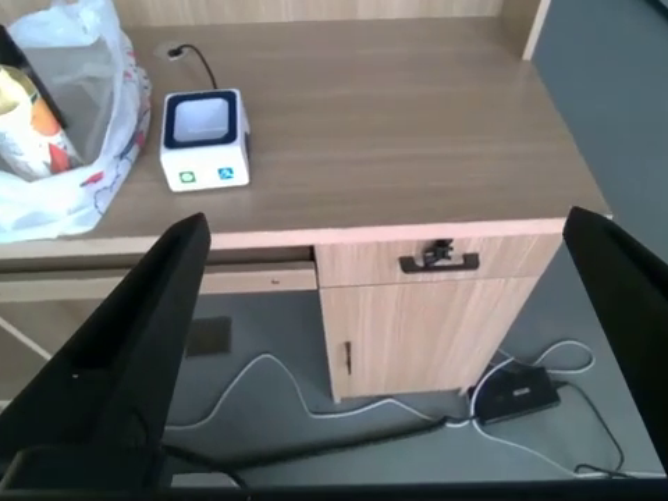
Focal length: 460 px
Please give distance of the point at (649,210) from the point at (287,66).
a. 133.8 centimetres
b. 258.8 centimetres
a
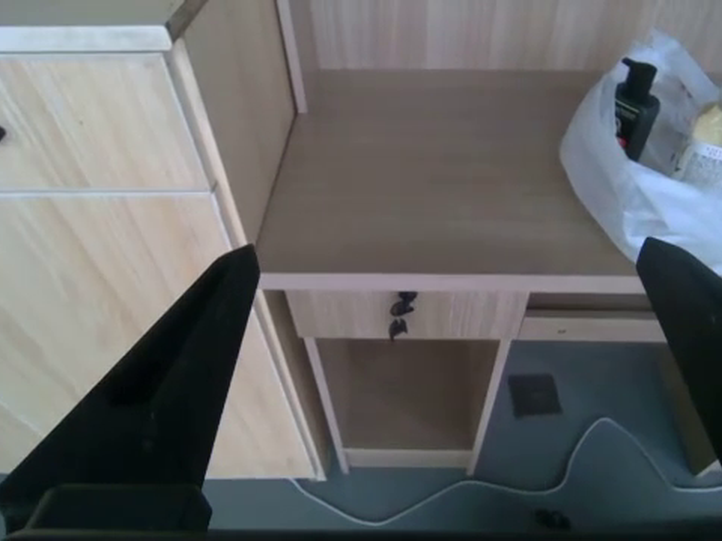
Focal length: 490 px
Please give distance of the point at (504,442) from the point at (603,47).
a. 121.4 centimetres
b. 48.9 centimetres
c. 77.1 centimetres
c
